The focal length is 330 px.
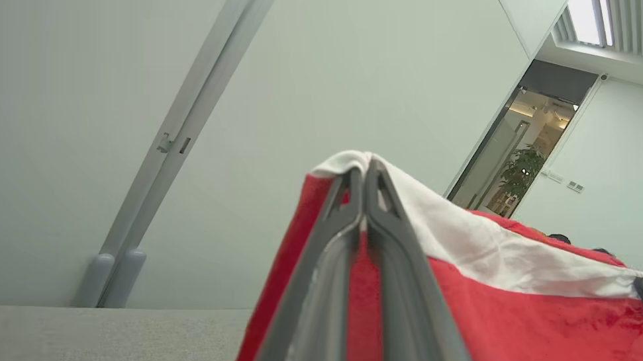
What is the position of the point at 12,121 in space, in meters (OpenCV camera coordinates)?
(-0.427, -0.082, 0.461)

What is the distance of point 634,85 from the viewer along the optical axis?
2355 mm

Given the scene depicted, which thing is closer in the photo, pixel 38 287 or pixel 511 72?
pixel 38 287

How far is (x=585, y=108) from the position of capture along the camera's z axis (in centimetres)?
261.2

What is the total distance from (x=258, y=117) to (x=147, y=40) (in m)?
0.23

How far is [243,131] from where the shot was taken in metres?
0.65

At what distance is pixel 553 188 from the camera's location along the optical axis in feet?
8.85

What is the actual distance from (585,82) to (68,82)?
3514 mm

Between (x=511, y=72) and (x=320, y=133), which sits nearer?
(x=320, y=133)

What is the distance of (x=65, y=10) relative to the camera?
428 millimetres

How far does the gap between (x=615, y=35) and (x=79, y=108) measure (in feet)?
10.10

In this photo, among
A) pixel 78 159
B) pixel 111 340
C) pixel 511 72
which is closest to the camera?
pixel 111 340

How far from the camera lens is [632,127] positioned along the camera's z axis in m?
2.35

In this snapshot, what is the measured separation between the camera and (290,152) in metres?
0.74

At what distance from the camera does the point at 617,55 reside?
2.12 metres

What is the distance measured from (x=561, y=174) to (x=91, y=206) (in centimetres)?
328.5

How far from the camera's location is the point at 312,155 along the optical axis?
0.77m

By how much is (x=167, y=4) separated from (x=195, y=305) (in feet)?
2.16

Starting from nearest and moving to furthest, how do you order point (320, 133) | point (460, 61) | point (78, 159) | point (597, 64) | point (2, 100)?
point (2, 100) → point (78, 159) → point (320, 133) → point (460, 61) → point (597, 64)

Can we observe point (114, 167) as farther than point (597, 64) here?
No

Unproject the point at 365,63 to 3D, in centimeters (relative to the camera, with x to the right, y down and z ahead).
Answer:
(10.3, -27.1, 71.9)

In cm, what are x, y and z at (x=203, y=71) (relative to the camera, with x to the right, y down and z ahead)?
(-20.1, -18.9, 55.8)

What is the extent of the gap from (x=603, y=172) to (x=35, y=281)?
342.6cm
